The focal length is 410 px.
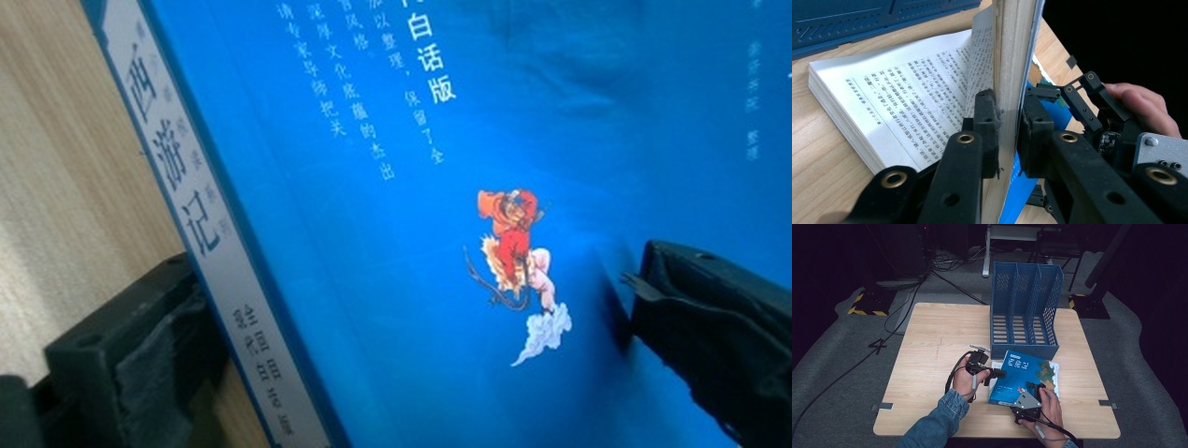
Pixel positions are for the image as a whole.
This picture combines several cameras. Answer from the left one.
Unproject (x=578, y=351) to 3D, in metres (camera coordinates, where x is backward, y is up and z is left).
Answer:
(-0.080, -0.026, -0.036)

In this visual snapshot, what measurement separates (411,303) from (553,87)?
5.5 cm

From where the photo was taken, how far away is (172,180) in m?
0.062

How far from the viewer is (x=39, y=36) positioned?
0.329ft

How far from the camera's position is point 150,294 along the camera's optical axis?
6.4cm

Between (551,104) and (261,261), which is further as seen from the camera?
(551,104)

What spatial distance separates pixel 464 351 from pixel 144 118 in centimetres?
6.3

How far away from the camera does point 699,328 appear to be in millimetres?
70

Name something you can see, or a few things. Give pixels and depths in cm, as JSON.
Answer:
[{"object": "white spine label", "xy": [185, 215], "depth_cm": 6.3}, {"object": "blue cover", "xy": [420, 141], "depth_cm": 7.0}]

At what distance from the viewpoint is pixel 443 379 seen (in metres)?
0.066

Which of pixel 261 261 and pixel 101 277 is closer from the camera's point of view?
pixel 261 261

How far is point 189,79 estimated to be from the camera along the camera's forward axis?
0.174ft

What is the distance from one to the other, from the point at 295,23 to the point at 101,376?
5.5 cm

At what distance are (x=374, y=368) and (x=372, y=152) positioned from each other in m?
0.033

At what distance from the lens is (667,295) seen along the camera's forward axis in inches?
3.01

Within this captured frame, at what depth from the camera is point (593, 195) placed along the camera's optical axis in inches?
3.45

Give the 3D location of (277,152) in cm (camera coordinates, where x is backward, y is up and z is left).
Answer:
(-5.7, 1.0, 1.7)
